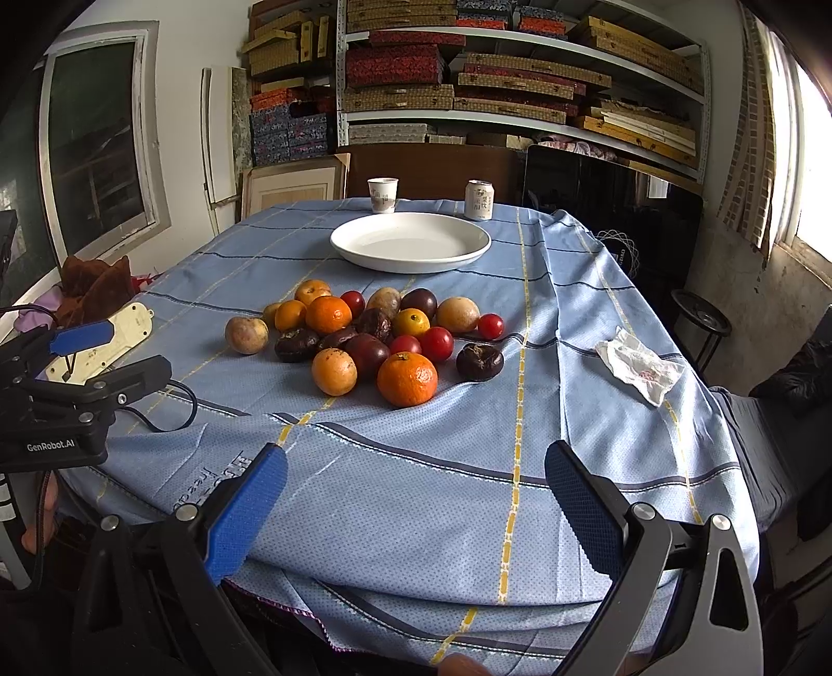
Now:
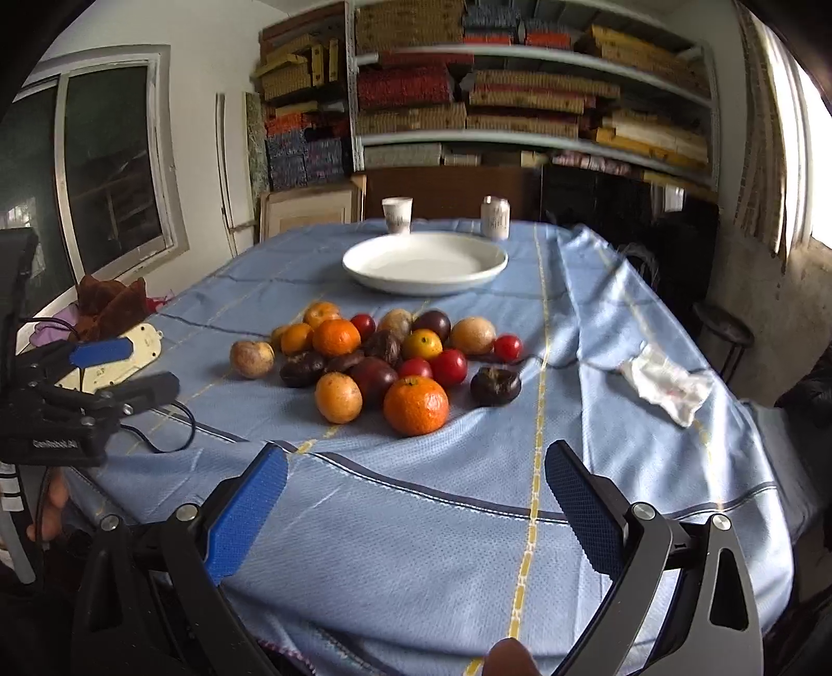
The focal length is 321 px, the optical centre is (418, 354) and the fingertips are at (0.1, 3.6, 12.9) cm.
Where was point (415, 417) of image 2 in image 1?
[408, 390]
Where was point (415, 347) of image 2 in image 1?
[404, 324]
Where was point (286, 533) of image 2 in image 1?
[295, 499]
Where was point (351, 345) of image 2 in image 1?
[344, 321]
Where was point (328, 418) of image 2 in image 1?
[326, 391]
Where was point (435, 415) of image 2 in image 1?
[426, 388]
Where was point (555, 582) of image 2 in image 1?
[538, 539]
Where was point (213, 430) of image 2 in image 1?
[214, 406]
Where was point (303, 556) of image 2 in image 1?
[311, 520]
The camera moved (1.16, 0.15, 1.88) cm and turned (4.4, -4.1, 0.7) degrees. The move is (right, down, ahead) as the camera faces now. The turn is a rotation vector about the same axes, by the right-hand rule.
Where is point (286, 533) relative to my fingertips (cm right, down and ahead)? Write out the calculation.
Same point in image 1: (295, 499)
Lens distortion: too large to triangulate
Depth by eye ≈ 14.4 cm
Right of the camera ≈ -7.1 cm
Down from the camera ≈ 9.7 cm
From the fingertips = (right, down, depth) - fingertips = (-7.1, 9.7, 14.4) - (0.1, 3.6, 12.9) = (-7.2, 6.1, 1.5) cm
If I closed now, would that point be between the fingertips? no
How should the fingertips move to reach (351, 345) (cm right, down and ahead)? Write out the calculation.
Same point in image 1: (344, 321)
Lens distortion: too large to triangulate
Depth by eye ≈ 30.0 cm
Right of the camera = (x - centre x) · depth / focal length = (351 - 418) · 30.0 / 321 = -6.3 cm
Down from the camera = (y - centre y) · depth / focal length = (345 - 354) · 30.0 / 321 = -0.8 cm
From the fingertips = (right, down, depth) - fingertips = (-6.3, -0.8, 30.0) - (0.1, 3.6, 12.9) = (-6.4, -4.4, 17.1) cm
If I closed now, would that point be between the fingertips? no
